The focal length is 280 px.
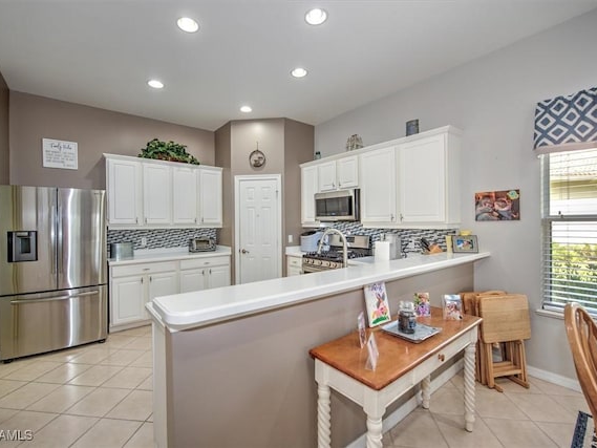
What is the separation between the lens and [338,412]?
5.15ft

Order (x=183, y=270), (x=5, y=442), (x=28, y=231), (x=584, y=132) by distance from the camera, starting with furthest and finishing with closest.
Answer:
1. (x=183, y=270)
2. (x=28, y=231)
3. (x=584, y=132)
4. (x=5, y=442)

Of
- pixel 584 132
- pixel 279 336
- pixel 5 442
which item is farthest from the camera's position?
pixel 584 132

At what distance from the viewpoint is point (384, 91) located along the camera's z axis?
356 cm

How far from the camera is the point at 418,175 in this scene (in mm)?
2991

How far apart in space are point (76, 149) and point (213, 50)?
252 cm

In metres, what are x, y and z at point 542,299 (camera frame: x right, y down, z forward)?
(2.15, 0.66, 2.47)

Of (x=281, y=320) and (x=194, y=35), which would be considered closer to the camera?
(x=281, y=320)

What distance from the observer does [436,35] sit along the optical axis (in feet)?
8.11

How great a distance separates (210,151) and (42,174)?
90.8 inches

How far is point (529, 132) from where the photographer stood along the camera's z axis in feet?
8.26

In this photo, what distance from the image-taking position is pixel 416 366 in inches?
50.5

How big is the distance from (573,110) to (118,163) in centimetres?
481

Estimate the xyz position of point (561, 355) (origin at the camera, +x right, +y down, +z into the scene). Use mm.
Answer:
(2218, 1105, 2372)

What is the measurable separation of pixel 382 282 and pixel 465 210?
176cm

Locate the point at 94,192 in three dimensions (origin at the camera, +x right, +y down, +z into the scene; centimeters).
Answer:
(-234, -36, 318)

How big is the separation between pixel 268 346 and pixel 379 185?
2.58 meters

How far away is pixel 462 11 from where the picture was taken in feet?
7.16

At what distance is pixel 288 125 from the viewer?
14.5ft

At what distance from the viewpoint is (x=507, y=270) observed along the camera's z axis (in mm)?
2666

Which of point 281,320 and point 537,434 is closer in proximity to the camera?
point 281,320

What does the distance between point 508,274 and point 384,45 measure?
2.44m

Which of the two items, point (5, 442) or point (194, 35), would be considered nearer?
point (5, 442)
